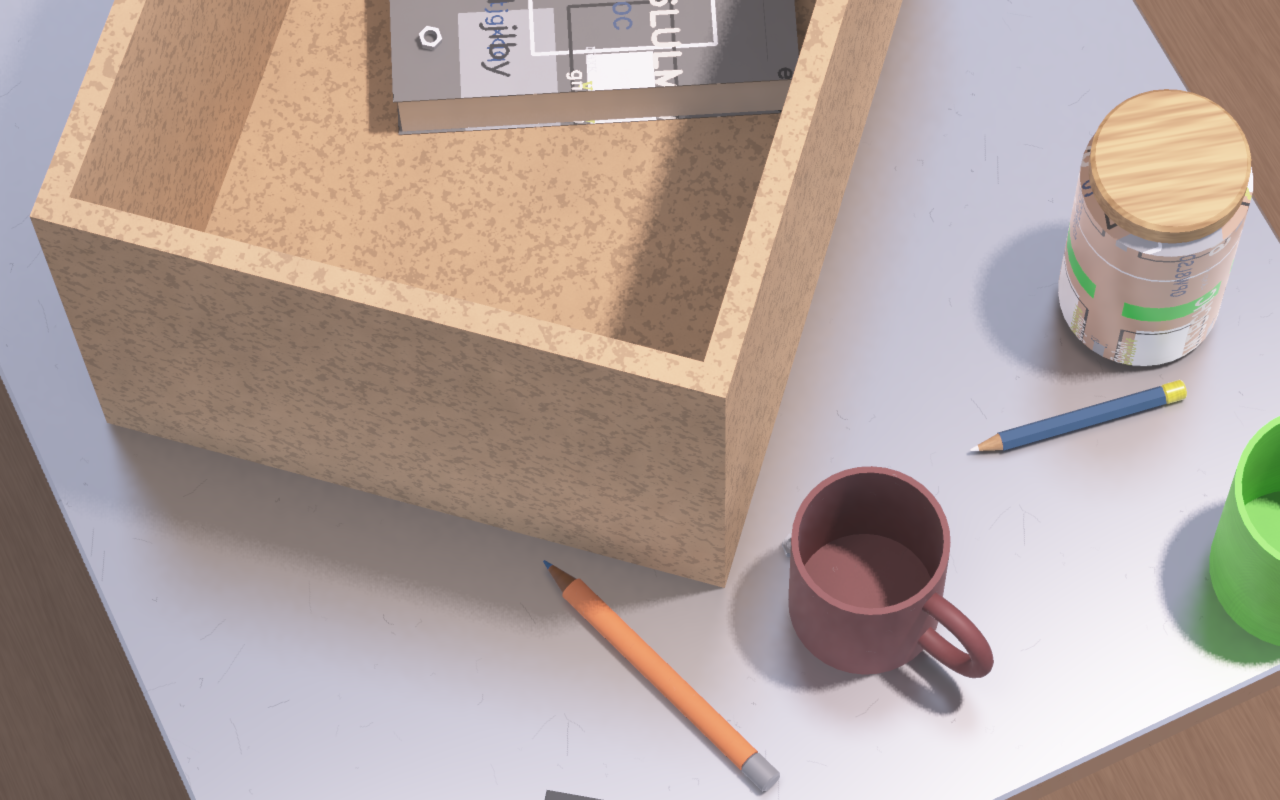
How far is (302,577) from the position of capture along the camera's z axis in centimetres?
176.9

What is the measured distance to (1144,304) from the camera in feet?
5.69

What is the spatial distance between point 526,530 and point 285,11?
0.978 ft

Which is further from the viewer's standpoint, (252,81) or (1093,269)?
(252,81)

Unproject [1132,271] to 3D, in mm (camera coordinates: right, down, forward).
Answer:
(218, -57, 1708)

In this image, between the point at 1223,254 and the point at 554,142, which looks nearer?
the point at 1223,254

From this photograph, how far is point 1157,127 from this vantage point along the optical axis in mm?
1690

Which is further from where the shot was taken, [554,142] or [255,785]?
[554,142]

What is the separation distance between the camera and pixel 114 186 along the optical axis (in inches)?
65.53

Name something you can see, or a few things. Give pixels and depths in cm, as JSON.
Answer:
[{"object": "mug", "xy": [877, 576], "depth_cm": 175.9}, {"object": "nut", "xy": [430, 31], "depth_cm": 183.2}]

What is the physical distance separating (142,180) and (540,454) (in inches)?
8.51

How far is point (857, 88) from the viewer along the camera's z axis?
5.813ft

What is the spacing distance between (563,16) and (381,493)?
24.8 centimetres

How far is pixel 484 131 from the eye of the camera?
73.01 inches

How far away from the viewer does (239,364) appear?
5.524ft

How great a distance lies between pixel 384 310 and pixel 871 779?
1.074 feet

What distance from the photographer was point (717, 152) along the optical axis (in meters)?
1.85

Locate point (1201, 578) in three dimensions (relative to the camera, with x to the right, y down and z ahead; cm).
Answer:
(25.6, 8.2, 176.0)
